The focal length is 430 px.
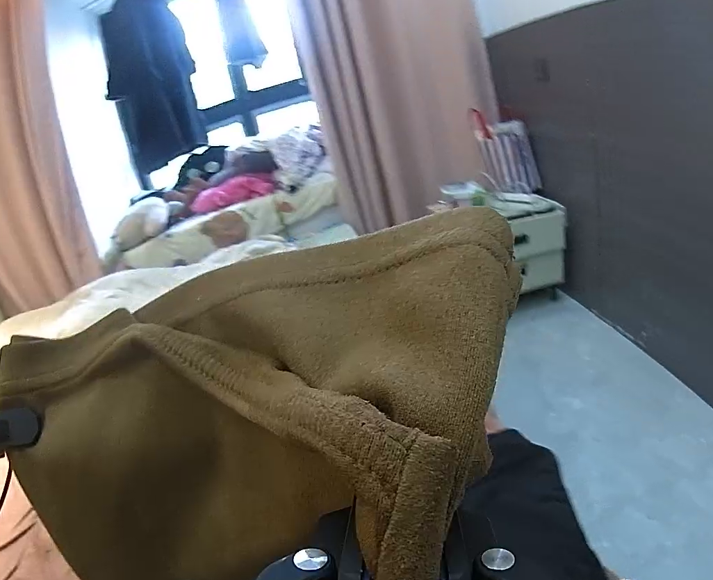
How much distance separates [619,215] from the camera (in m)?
1.262

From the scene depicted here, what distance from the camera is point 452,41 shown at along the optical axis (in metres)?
1.673

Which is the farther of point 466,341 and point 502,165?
point 502,165

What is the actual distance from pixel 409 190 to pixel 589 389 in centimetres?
107.9

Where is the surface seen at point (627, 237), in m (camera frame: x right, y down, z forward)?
(0.874, -0.205, 1.254)

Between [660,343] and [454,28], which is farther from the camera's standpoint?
[454,28]

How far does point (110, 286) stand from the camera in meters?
1.426

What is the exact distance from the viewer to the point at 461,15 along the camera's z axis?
1.640 metres

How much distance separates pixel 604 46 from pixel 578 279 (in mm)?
902

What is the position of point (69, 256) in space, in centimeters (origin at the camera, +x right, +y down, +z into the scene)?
(-124.5, -19.8, 162.6)

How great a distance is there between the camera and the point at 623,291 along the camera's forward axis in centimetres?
133.0

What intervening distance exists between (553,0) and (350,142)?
0.987m

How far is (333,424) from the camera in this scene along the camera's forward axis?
0.293 feet

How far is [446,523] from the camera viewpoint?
77mm

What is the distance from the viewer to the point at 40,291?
163.4cm

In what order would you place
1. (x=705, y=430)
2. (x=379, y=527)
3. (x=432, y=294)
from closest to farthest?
1. (x=379, y=527)
2. (x=432, y=294)
3. (x=705, y=430)

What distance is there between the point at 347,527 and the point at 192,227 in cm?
190.9

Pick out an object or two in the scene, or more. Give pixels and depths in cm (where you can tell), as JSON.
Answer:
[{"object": "olive-brown fleecy knit garment", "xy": [242, 414]}, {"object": "grey floor", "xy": [610, 400], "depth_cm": 110.2}]
